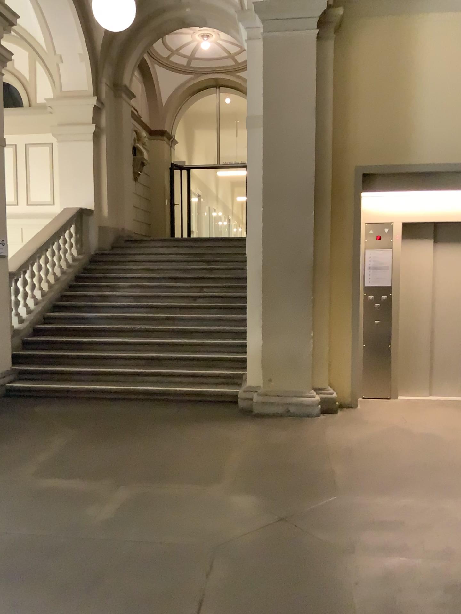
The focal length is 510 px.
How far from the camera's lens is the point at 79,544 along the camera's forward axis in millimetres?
2891

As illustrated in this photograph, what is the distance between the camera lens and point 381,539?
9.61 ft

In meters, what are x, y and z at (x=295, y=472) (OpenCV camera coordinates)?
(0.50, 1.31, 3.88)

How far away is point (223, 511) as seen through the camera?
10.8ft

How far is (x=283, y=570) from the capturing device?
2637 mm

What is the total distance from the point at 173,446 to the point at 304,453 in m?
1.13

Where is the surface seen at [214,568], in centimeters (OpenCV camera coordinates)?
(-8, 140, 266)

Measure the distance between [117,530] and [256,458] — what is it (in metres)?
1.44

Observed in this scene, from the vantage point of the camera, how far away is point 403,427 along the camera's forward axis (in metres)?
4.93

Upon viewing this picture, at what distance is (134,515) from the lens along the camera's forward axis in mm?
3221

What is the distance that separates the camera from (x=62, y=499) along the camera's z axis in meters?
3.44

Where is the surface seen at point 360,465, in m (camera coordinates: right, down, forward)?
(1.02, 1.29, 4.00)

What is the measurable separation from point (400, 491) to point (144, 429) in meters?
2.41

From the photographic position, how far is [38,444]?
4453 mm

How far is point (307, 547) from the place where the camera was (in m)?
2.86
